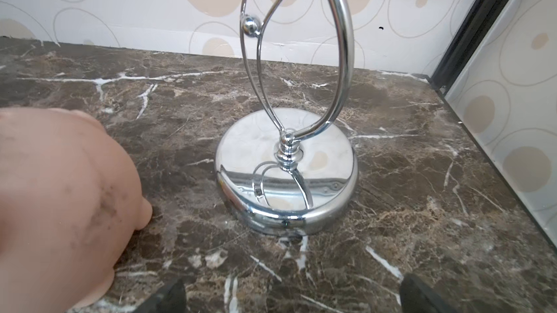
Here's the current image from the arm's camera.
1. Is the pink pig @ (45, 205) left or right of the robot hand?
left
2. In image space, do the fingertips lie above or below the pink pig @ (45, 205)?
below
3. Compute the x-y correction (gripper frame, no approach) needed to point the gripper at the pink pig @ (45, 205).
10.7 cm left, then 3.0 cm up
